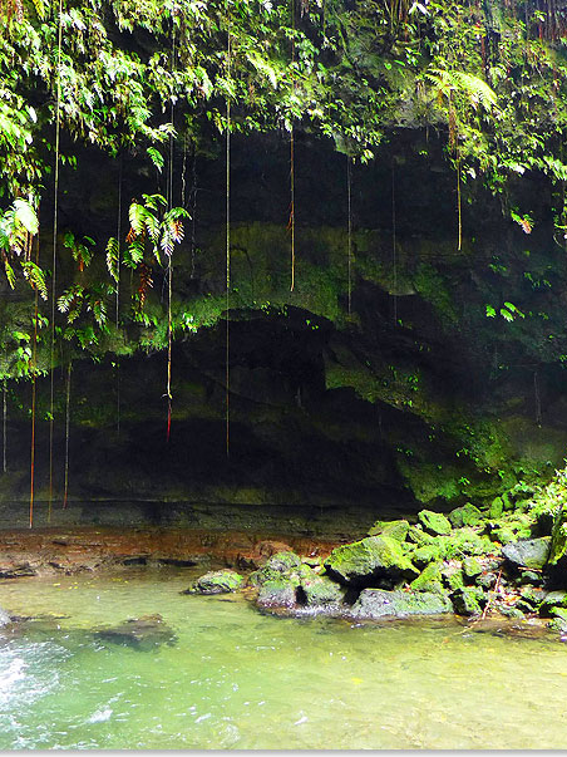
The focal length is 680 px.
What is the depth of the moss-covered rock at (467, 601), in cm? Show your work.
Edge pixels: (451, 601), (488, 601)
Actual size: about 37.7 cm
Size in the image = 488 - 451 = 37 px
Depth = focal length * actual size / size in the image = 680 * 37.7 / 37 = 692.9 cm
